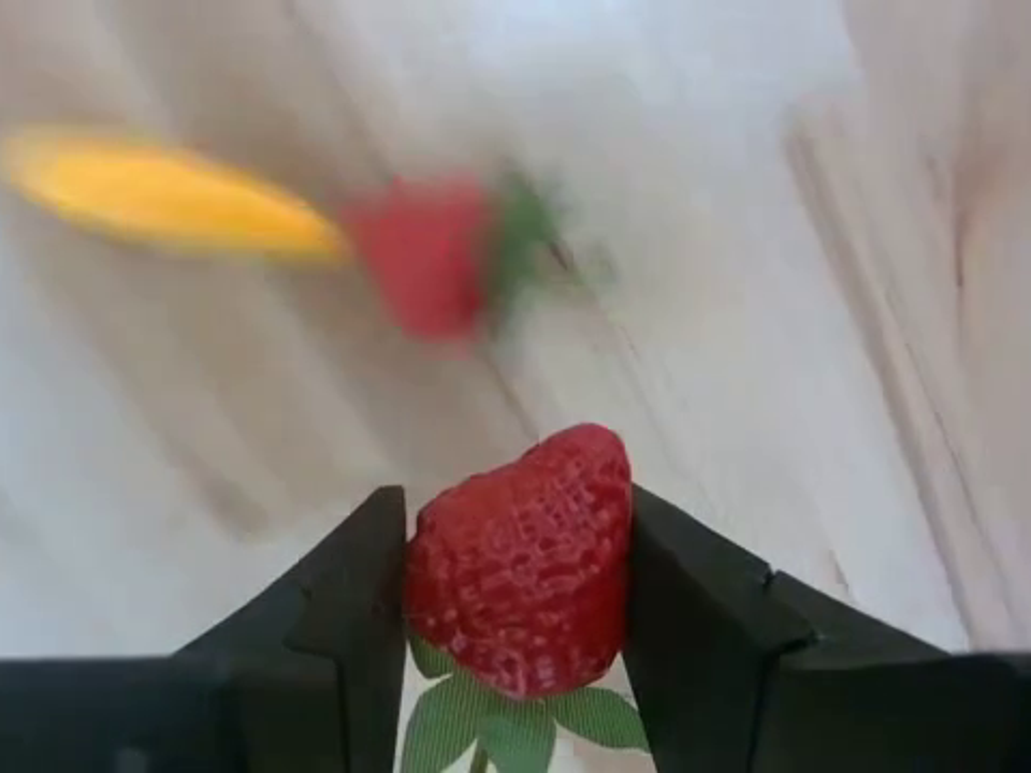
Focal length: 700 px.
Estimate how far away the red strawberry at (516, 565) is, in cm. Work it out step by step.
Actual size ≈ 3.0 cm
Endpoints: (509, 696), (523, 456)
Apparent size = √((523 - 509)² + (696 - 456)²) = 240 px
Distance = focal length × actual size / apparent size = 700 × 3.0 / 240 = 8.8 cm
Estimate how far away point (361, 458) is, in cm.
17.0
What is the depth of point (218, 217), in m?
0.14
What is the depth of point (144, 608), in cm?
18.1
